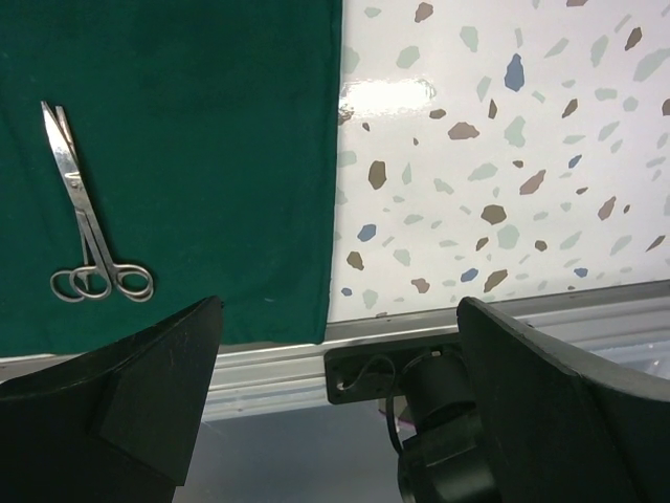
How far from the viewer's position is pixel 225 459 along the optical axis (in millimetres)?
443

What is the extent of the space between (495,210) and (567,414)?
250mm

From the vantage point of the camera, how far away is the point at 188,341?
0.386 feet

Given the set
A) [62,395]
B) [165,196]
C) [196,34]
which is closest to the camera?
[62,395]

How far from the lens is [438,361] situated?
1.209 ft

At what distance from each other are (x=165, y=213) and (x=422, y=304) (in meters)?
0.21

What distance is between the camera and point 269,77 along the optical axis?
0.750 ft

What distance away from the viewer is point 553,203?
1.020 feet

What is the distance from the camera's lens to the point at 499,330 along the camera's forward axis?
11.0cm

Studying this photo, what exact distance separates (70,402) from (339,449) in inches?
17.36

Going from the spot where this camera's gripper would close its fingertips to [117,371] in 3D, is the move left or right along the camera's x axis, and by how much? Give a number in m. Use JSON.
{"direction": "left", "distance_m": 0.043}

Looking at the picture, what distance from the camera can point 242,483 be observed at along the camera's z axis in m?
0.47

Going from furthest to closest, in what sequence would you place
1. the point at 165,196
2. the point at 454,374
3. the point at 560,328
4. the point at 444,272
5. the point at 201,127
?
the point at 560,328 → the point at 454,374 → the point at 444,272 → the point at 165,196 → the point at 201,127

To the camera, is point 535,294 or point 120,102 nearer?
point 120,102

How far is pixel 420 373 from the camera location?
1.176 feet

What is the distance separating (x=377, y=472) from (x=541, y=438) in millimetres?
474

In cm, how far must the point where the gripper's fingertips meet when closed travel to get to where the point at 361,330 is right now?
21.8

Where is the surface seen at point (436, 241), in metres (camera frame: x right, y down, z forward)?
(0.071, -0.013, 0.316)

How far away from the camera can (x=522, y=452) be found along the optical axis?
3.77 inches

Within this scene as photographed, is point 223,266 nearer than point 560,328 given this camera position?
Yes

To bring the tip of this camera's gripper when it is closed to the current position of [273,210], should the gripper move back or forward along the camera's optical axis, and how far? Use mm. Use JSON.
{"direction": "forward", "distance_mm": 128}

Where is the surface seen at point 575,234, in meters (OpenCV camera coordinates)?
(0.188, -0.019, 0.331)

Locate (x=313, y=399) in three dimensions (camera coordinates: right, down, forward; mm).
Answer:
(-29, 139, 404)

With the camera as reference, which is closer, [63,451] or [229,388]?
[63,451]

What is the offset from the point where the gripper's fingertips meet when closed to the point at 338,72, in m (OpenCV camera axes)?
(-0.001, -0.122, 0.081)

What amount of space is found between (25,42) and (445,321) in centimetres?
34.2
